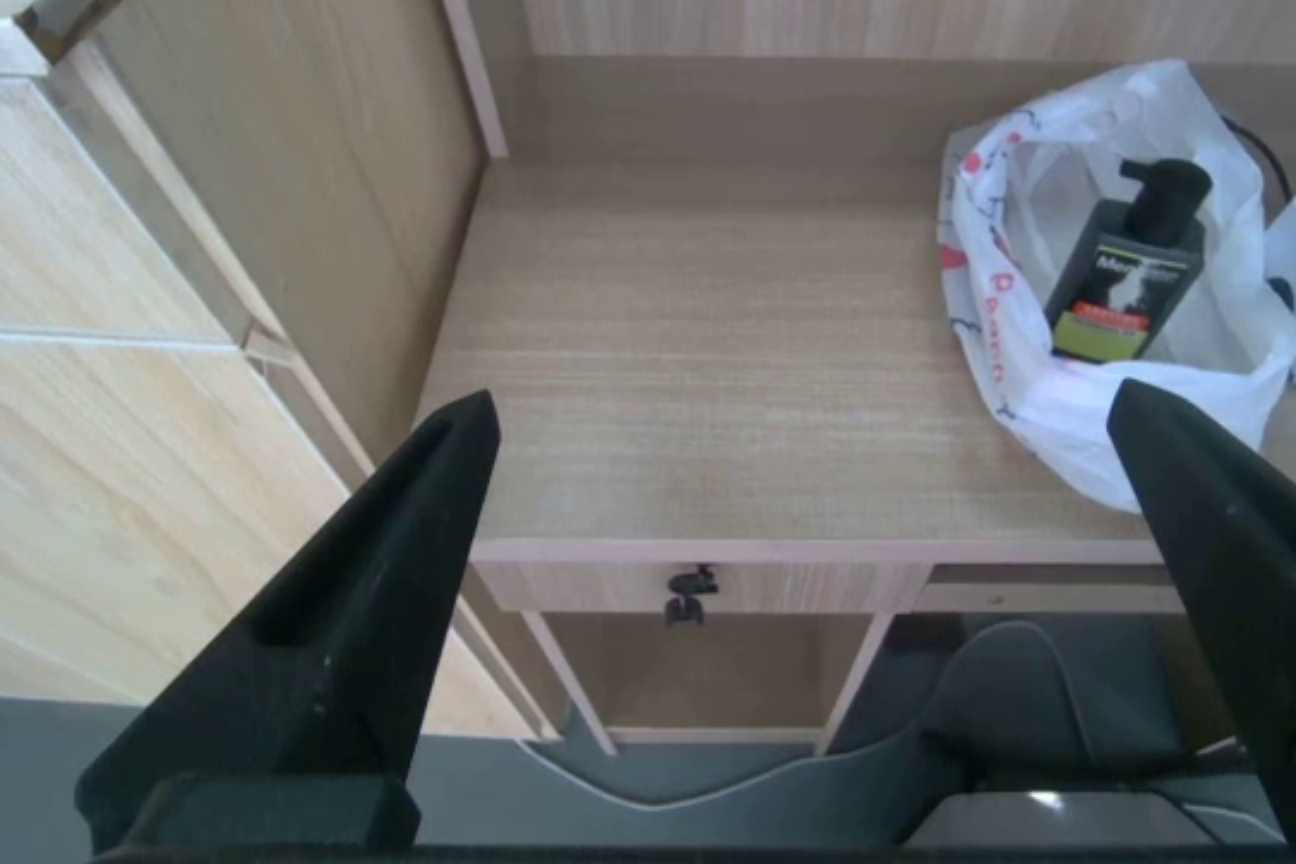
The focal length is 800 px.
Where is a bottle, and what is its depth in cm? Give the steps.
Pixel: (1136, 262)
Opposite edges: (1082, 238), (1185, 288)
Span in pixels = √((1185 - 1082)² + (288 - 238)²) = 114 px
Actual span ≈ 6.2 cm
Depth = focal length × actual span / span in pixels = 800 × 6.2 / 114 = 43.5 cm
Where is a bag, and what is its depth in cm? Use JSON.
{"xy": [1033, 166], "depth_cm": 57.2}
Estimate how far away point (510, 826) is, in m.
0.98
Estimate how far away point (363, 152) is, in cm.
43.3
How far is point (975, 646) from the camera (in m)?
1.10
